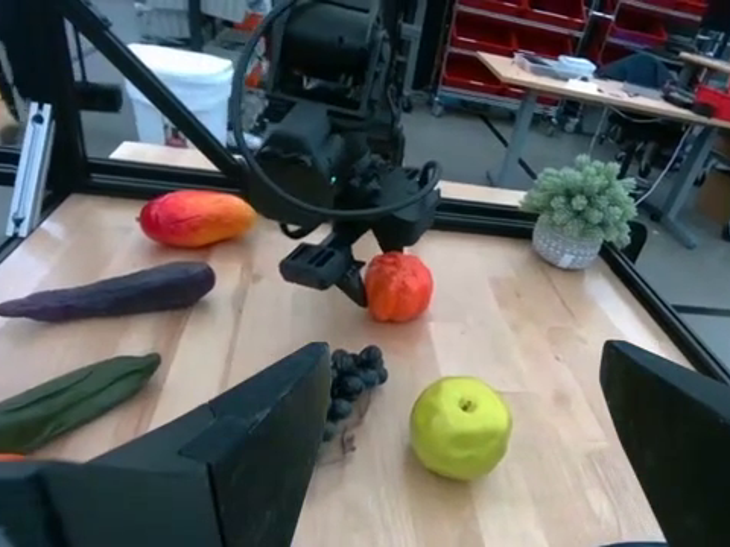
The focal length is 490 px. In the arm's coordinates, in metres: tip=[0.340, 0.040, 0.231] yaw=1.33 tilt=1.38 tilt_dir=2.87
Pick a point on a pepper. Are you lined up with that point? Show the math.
Pepper: at (14, 426)
Going straight down, the gripper lands: below the image
Gap right in the image ≈ -0.233 m
Gap up in the image ≈ 0.128 m
Image right, in the arm's axes = (cos(yaw), sin(yaw)) = (cos(1.33), sin(1.33)) = (0.238, 0.971)
Image up, in the arm's axes = (-sin(yaw), cos(yaw)) = (-0.971, 0.238)
Move = gap right × image right + gap up × image up = -0.233 × (0.238, 0.971) + 0.128 × (-0.971, 0.238) = (-0.180, -0.196) m
New position = tip + move = (0.340, 0.040) + (-0.180, -0.196) = (0.160, -0.156) m
Distance to move = √((-0.180)² + (-0.196)²) = 0.266 m
Lined up (within 0.02 m)? 0.266 ≥ 0.02, so no
